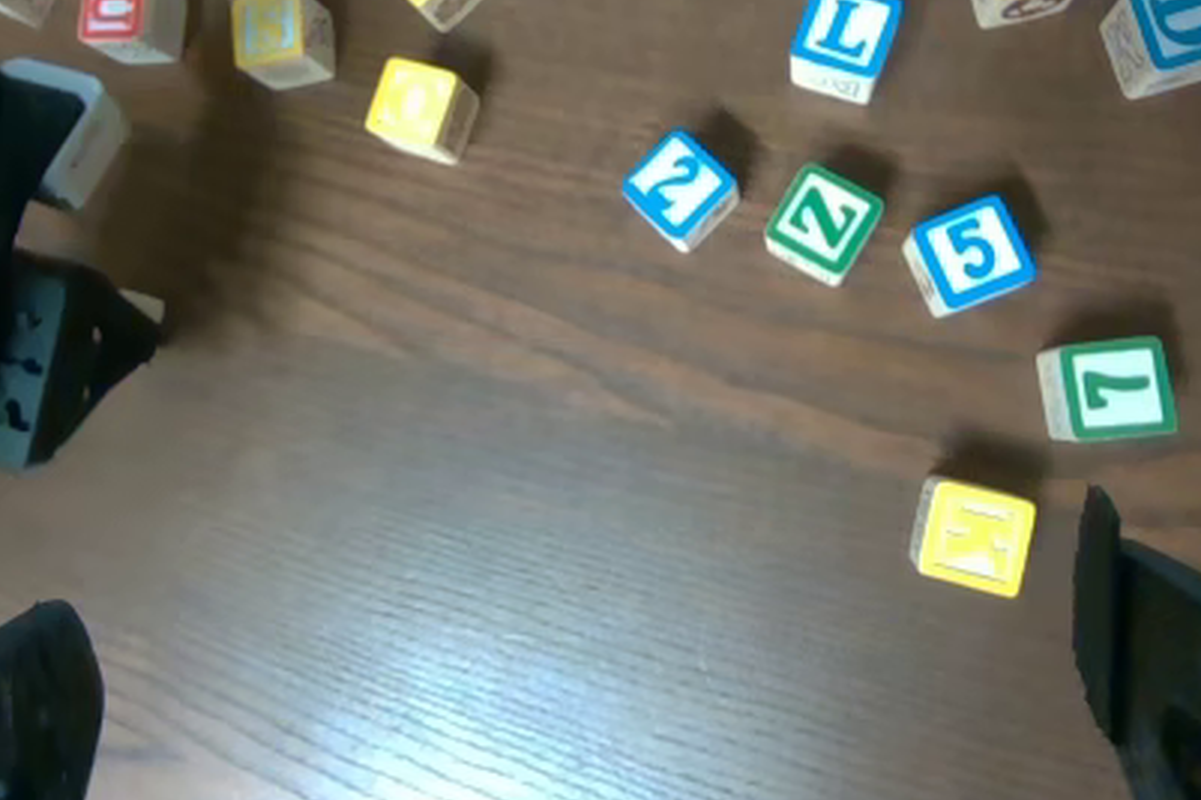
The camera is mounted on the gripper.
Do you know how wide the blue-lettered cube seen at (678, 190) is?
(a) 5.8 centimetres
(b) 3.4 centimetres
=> (b)
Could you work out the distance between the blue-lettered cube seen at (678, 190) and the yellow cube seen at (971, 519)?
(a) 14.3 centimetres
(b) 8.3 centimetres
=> (a)
